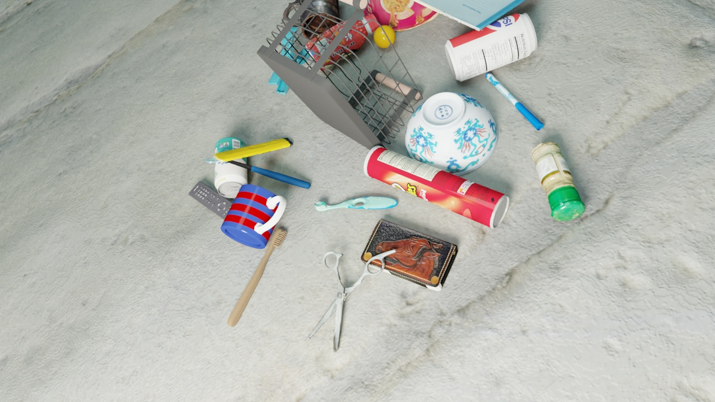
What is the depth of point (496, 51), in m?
0.792
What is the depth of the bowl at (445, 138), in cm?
77.4
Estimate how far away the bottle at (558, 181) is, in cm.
69.1
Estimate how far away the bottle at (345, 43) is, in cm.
95.7
